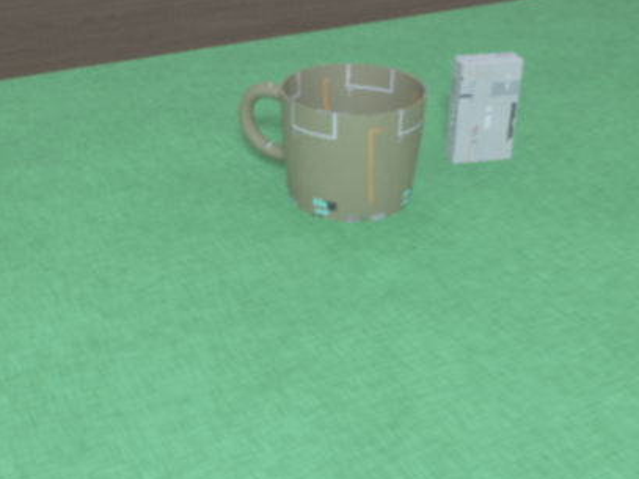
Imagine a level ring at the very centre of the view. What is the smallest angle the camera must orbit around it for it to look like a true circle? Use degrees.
61°
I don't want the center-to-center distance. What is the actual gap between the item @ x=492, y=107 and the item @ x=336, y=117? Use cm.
4 centimetres
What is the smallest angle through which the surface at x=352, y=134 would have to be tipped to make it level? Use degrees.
87°
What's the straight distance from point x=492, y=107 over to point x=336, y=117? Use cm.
14 centimetres
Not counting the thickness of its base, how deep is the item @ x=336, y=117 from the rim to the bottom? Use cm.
7 centimetres
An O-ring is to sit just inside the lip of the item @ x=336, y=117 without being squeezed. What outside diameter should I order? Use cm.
8 centimetres
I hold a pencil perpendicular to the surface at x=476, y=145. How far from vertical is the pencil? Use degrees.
90°
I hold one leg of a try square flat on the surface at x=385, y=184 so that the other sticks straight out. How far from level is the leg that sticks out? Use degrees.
6°
